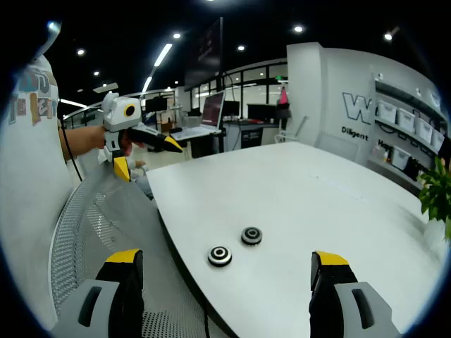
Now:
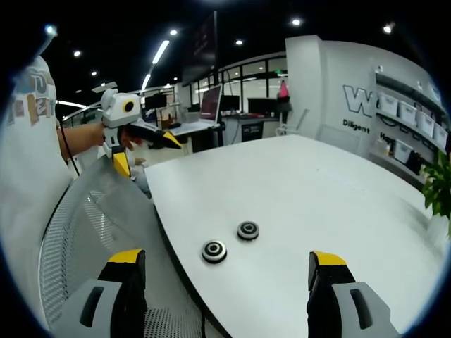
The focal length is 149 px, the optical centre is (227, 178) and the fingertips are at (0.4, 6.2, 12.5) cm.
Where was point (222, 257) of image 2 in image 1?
[227, 261]
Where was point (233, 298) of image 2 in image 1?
[239, 300]
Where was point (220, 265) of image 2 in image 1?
[225, 268]
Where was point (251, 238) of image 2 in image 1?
[255, 243]
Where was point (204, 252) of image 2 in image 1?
[209, 256]
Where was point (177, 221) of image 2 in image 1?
[182, 225]
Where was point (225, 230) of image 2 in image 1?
[229, 235]
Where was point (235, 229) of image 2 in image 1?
[239, 234]
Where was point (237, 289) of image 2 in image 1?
[243, 291]
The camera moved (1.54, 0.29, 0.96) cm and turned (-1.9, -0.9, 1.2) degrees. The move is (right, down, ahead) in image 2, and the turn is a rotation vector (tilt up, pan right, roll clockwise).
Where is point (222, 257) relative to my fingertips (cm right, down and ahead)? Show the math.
Match in image 1: (227, 261)
Lens distortion: too large to triangulate
Depth: about 22.2 cm
Right of the camera: about -0.8 cm
Down from the camera: about 12.9 cm
From the fingertips = (right, down, depth) - fingertips = (-0.8, 12.9, 22.2) - (0.4, 6.2, 12.5) = (-1.2, 6.7, 9.7) cm
If I closed now, would that point be between the fingertips? no
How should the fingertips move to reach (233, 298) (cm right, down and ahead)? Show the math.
Match in image 1: (239, 300)
Lens distortion: too large to triangulate
Depth: about 16.6 cm
Right of the camera: about 0.9 cm
Down from the camera: about 17.5 cm
From the fingertips = (right, down, depth) - fingertips = (0.9, 17.5, 16.6) - (0.4, 6.2, 12.5) = (0.5, 11.3, 4.1) cm
If I closed now, would that point be between the fingertips? no
